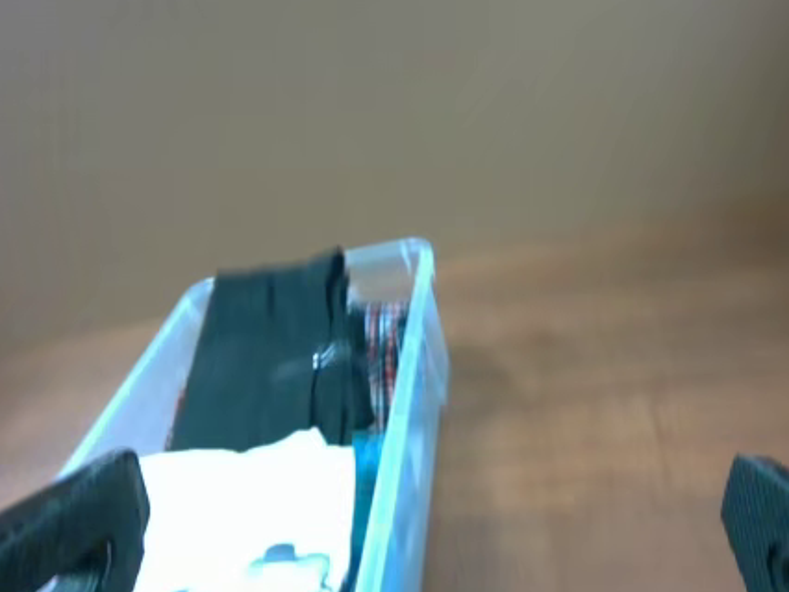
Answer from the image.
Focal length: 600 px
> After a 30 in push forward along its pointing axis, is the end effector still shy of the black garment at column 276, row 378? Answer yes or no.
No
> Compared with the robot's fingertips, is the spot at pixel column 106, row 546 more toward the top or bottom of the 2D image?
Bottom
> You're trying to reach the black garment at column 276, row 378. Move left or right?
Left
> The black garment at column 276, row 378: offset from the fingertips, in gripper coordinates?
Left by 5.7 in, down by 8.6 in and forward by 13.1 in
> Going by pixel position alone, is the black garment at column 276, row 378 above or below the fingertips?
Above
